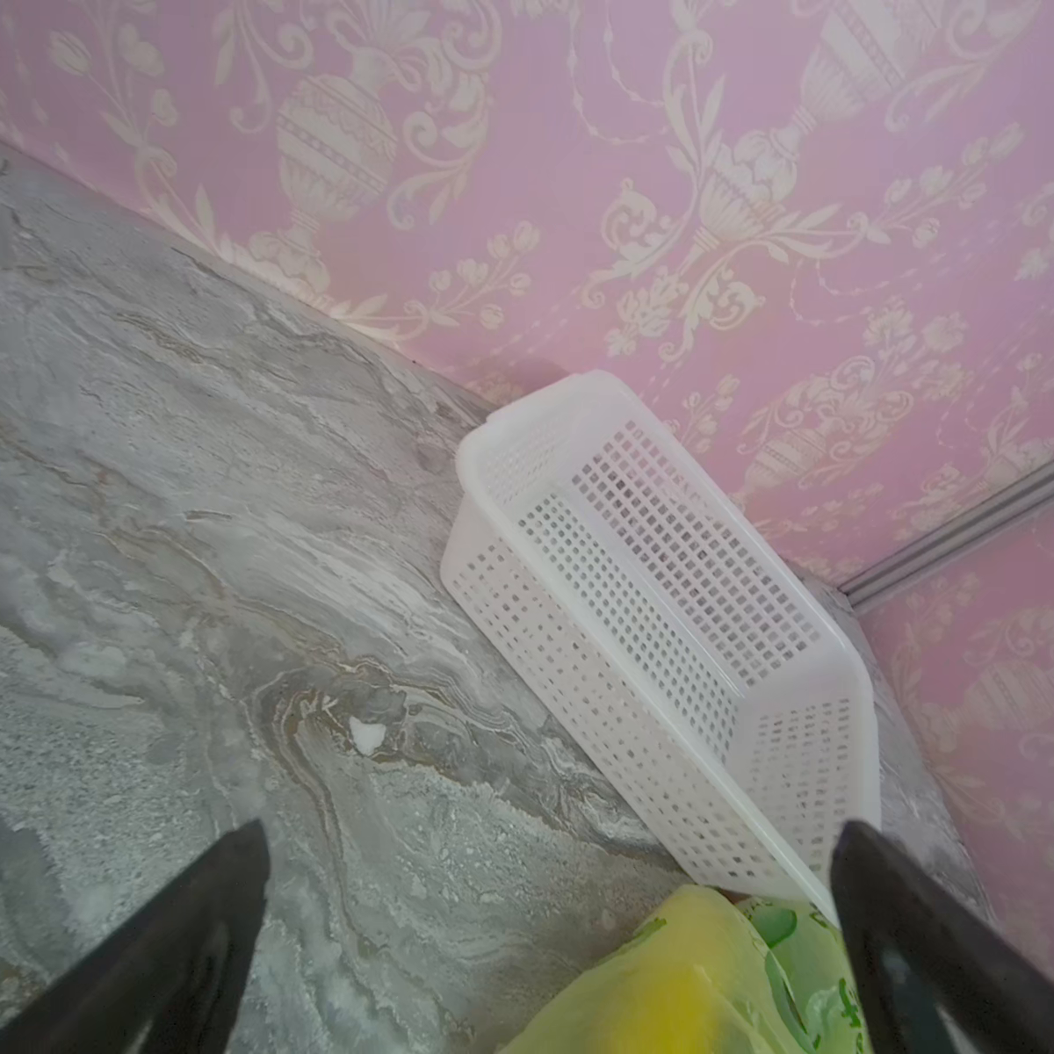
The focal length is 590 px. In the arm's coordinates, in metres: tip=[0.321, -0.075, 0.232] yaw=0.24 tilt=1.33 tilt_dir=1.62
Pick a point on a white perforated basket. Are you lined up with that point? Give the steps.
White perforated basket: at (611, 573)
Where the gripper would land, going straight down: (176, 1037)
Offset right in the picture: about 0.235 m
Offset up in the picture: about 0.321 m
Picture right, in the arm's axes = (cos(yaw), sin(yaw)) = (cos(0.24), sin(0.24)) = (0.971, 0.238)
Picture up, in the arm's axes = (-sin(yaw), cos(yaw)) = (-0.238, 0.971)
Move = offset right * picture right + offset up * picture up = 0.235 * (0.971, 0.238) + 0.321 * (-0.238, 0.971) = (0.152, 0.368) m
New position = tip + move = (0.321, -0.075) + (0.152, 0.368) = (0.473, 0.293) m
Length of the move = sqrt(0.152^2 + 0.368^2) = 0.398 m
Lined up (within 0.02 m)? 0.398 >= 0.02, so no
